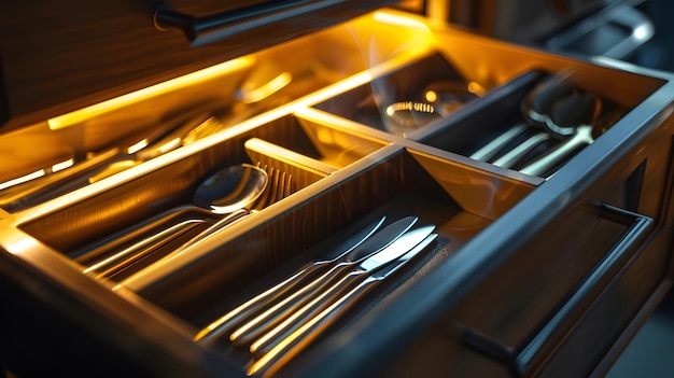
**Question:** How much distance lies between the fork located at (262, 203) and the stainless steel spoon located at (160, 228), point to point, in cm? No need to be exact.
**Answer:** 10 cm.

**Question:** If you measured from the camera, would the fork located at (262, 203) or the surface at (124, 32) be closer?
**Answer:** The surface at (124, 32).

**Question:** Estimate the distance that separates the surface at (118, 3) and the surface at (640, 185). Measure in cm. No need to be exact.
**Answer:** 47 cm.

